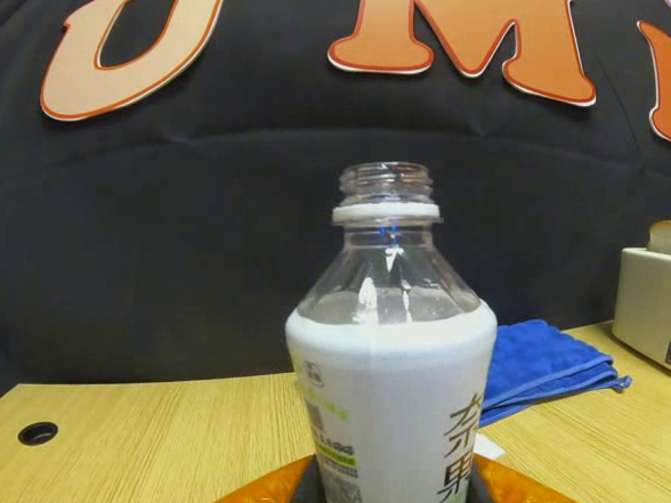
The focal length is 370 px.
- the bottle at (389, 433) z-depth: 0.081 meters
- the surface at (207, 371) z-depth: 0.409 meters
- the surface at (180, 339) z-depth: 0.397 meters
- the surface at (251, 261) z-depth: 0.395 meters
- the surface at (567, 438) z-depth: 0.223 meters
- the surface at (193, 424) z-depth: 0.308 meters
